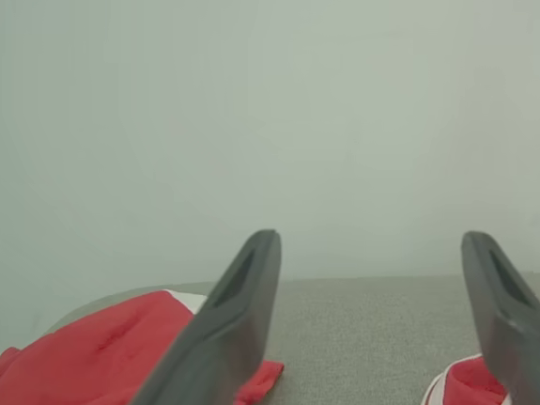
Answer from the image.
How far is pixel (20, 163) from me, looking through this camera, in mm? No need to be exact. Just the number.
712
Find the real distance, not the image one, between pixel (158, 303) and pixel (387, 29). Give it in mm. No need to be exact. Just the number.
435
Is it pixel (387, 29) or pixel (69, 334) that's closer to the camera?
pixel (69, 334)
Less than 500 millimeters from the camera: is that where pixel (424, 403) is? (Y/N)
Y
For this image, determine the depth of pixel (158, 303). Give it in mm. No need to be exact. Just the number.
419
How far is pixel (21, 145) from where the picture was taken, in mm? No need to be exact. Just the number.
704
